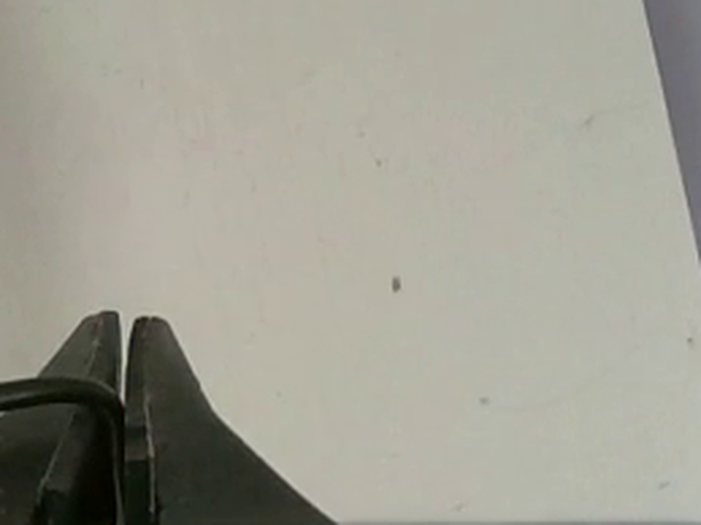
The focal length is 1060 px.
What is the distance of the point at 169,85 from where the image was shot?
42.7cm

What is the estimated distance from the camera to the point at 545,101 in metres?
0.561

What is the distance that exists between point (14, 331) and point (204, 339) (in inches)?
3.16

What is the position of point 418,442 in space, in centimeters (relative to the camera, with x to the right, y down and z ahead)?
(2.8, 8.0, 48.6)

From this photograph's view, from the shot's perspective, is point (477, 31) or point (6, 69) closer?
point (6, 69)

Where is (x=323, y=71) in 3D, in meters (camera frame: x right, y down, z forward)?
(-0.013, -0.085, 0.476)

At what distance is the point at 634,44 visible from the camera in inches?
23.95

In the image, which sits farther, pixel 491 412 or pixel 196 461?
pixel 491 412

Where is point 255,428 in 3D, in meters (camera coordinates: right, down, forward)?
(-0.039, 0.068, 0.434)

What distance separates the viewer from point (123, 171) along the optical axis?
0.409 meters

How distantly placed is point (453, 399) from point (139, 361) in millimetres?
387

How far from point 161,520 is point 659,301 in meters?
0.547

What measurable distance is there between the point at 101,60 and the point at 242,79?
6.6cm

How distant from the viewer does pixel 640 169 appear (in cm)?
59.9

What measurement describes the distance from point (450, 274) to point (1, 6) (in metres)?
0.239

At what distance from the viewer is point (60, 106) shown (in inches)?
15.57

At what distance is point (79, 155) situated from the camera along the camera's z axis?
0.398 m

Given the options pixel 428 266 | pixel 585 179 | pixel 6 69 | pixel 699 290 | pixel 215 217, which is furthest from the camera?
pixel 699 290

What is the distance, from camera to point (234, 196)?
44.0cm

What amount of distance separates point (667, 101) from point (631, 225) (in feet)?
0.276

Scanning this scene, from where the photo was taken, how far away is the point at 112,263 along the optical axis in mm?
403

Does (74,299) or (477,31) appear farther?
(477,31)

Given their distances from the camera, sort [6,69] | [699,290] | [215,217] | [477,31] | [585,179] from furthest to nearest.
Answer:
[699,290], [585,179], [477,31], [215,217], [6,69]
